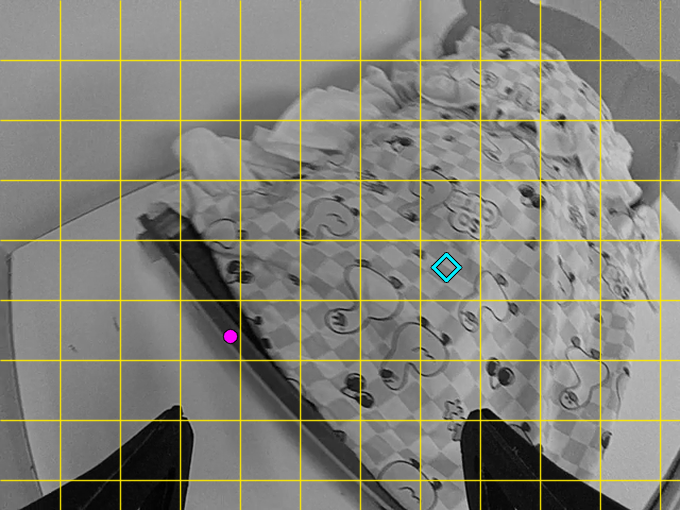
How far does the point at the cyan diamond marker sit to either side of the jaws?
8.3 cm to the right
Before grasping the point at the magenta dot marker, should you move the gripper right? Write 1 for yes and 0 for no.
0
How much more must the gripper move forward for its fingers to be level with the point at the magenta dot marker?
12.7 cm
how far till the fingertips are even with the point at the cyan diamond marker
15.8 cm
